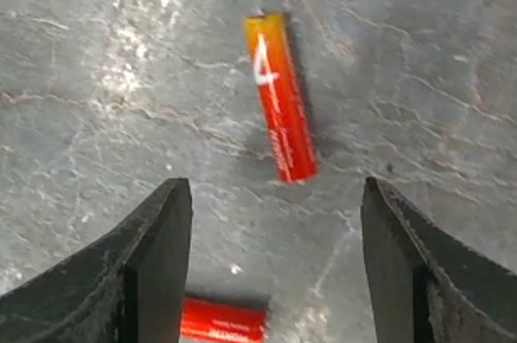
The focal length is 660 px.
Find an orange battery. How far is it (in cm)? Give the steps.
Location: (265, 32)
Edge pixels: (262, 16), (298, 180)
Apparent span = √((298 − 262)² + (180 − 16)²) = 168 px
Physical span ≈ 4.2 cm
Distance = focal length × physical span ÷ apparent span = 660 × 4.2 ÷ 168 = 16.5 cm
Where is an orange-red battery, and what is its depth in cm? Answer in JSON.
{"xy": [209, 321], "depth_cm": 17.7}
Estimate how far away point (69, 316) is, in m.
0.077
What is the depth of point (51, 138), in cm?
18.2
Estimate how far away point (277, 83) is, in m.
0.164
